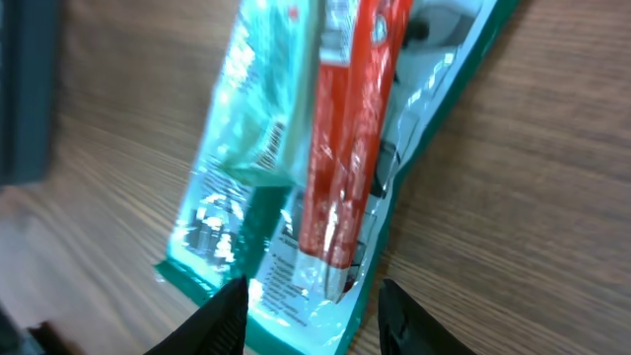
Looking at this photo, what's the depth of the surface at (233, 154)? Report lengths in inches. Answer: Somewhere near 6.3 in.
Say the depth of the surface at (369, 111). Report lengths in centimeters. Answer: I'd say 12.0 cm.
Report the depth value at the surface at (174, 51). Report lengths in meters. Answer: The depth is 0.233 m.
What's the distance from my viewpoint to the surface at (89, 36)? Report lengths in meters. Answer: I'd estimate 0.291 m.
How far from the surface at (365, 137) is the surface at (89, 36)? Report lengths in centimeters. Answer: ~30.4 cm
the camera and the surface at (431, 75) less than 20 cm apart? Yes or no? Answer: Yes
